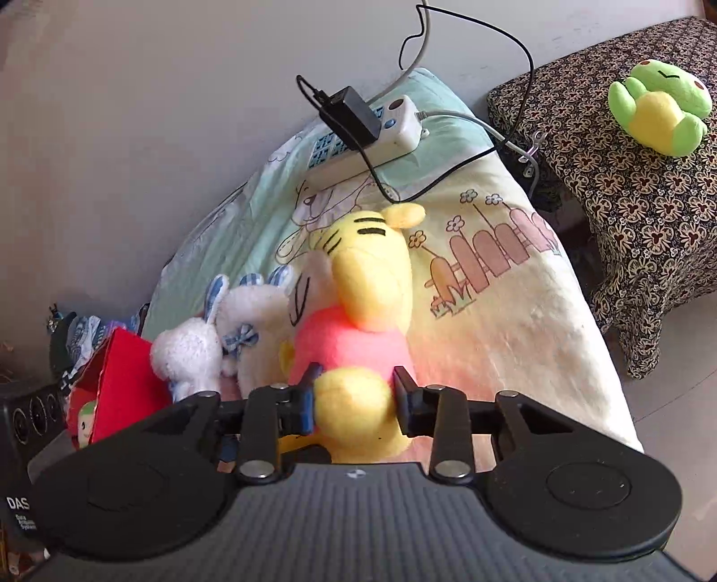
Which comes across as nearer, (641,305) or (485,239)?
(485,239)

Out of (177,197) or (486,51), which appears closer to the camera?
(486,51)

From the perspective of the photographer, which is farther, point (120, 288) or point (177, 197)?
point (120, 288)

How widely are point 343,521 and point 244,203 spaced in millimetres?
623

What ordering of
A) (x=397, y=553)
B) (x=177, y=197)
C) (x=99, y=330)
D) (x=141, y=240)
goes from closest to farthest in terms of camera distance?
(x=397, y=553) < (x=177, y=197) < (x=141, y=240) < (x=99, y=330)

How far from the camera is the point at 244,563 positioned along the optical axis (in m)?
0.03

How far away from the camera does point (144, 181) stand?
0.62 meters

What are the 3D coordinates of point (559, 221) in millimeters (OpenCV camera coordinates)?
(564, -192, 794)

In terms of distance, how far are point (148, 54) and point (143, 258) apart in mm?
562

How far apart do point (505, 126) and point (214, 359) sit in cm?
56.7

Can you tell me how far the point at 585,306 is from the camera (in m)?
0.18

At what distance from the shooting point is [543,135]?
1.361ft

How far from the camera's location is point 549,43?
0.44 meters

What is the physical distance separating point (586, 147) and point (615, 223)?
14.3cm

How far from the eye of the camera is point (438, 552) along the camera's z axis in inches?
1.43

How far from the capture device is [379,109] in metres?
0.39

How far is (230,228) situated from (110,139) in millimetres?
367

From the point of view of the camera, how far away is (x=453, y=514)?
1.73 inches

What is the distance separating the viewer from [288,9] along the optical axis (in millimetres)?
401

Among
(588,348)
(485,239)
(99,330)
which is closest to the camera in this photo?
(588,348)

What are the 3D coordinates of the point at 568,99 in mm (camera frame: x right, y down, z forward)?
(361, -326, 414)

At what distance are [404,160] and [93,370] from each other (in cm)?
57.6

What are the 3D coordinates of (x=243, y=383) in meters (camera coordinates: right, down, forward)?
(-0.105, 0.086, 0.288)
